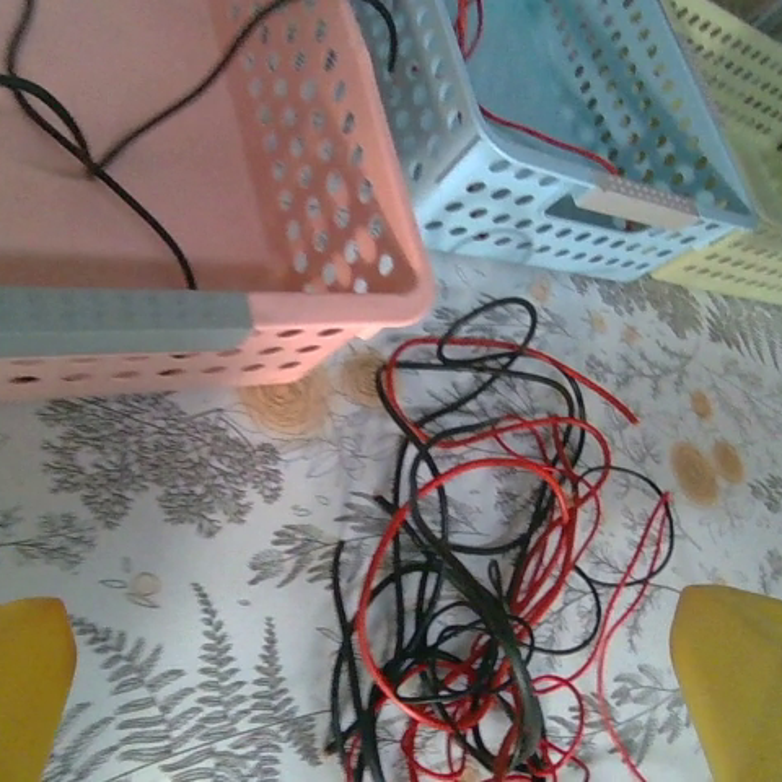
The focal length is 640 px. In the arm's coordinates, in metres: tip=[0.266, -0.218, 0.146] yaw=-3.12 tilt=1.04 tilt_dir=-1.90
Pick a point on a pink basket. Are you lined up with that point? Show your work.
Pink basket: pixel (276, 183)
Going straight down, the gripper lands at: (155, 679)
Error right in the picture ≈ 0.016 m
Error up in the picture ≈ 0.191 m
Picture right, in the arm's axes = (cos(yaw), sin(yaw)) = (cos(-3.12), sin(-3.12)) = (-1.000, -0.022)
Picture up, in the arm's axes = (-sin(yaw), cos(yaw)) = (0.022, -1.000)
Move = error right × picture right + error up × picture up = 0.016 × (-1.000, -0.022) + 0.191 × (0.022, -1.000) = (-0.012, -0.191) m
Target = tip + move = (0.266, -0.218) + (-0.012, -0.191) = (0.254, -0.409) m
Length of the move = √((-0.012)² + (-0.191)²) = 0.191 m
Lined up (within 0.02 m)? 0.191 ≥ 0.02, so no
